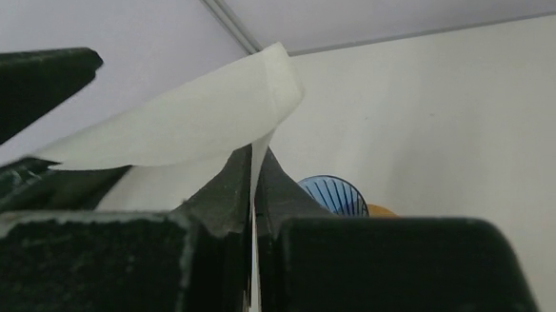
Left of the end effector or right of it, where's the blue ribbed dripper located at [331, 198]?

right

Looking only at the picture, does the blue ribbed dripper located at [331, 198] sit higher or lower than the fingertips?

lower

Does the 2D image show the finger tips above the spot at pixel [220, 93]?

no

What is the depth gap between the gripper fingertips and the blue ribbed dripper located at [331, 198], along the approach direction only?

6.6 cm

